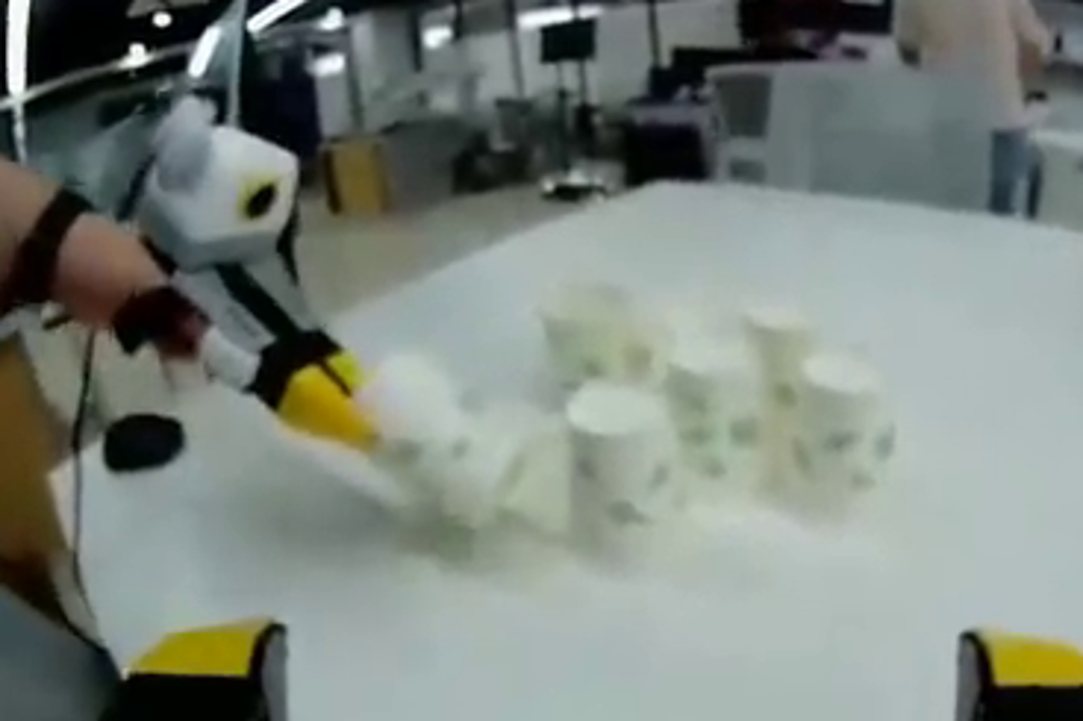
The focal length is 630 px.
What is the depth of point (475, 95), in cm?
504.2
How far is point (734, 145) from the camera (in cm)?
219.3
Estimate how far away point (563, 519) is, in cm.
33.9
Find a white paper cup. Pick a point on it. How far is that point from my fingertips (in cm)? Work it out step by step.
Where the fingertips would meet: pixel (666, 615), depth: about 12.8 cm
White paper cup: pixel (625, 481), depth: about 29.2 cm
Forward = object depth - fingertip depth = 29.2 - 12.8 = 16.4 cm
Right of the fingertips: about -0.6 cm
Down from the fingertips: about 0.2 cm
Total distance = sqrt(forward^2 + right^2 + down^2) = sqrt(16.4^2 + (-0.6)^2 + 0.2^2) = 16.4 cm
